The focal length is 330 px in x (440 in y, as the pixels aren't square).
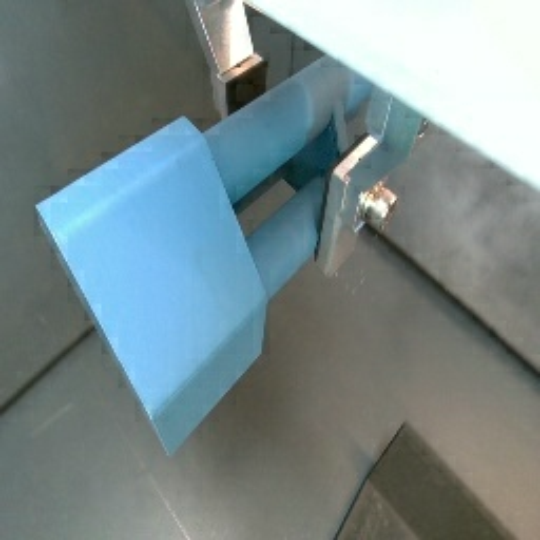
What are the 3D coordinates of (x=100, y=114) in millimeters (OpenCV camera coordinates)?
(-125, -90, 250)

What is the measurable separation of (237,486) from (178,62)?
257 mm

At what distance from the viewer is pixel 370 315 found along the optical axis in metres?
0.288

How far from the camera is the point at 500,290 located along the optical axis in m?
0.275

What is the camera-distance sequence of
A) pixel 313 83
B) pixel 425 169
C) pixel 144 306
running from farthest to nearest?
pixel 425 169 → pixel 313 83 → pixel 144 306

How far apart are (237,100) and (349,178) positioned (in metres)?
0.072

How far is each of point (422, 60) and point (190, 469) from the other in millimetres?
226

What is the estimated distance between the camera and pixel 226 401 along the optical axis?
0.248 m

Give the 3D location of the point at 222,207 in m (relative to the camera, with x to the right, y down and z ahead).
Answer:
(-0.013, -0.015, 0.102)

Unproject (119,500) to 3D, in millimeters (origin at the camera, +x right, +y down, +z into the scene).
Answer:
(-95, 113, 216)

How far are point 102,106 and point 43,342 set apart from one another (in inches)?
5.51

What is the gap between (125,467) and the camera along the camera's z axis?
22.5 cm

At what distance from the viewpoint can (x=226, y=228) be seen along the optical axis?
103 mm

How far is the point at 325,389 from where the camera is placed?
10.13 inches

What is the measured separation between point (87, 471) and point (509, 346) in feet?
1.098

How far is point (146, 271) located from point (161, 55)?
0.233 meters

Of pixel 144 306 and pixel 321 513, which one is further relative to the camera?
pixel 321 513

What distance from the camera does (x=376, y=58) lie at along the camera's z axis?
6.8 centimetres

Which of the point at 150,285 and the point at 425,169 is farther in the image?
the point at 425,169

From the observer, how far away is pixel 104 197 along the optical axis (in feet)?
0.283

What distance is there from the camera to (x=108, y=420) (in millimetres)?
237

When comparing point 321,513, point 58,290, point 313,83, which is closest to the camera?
point 313,83

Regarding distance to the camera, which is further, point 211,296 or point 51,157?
point 51,157
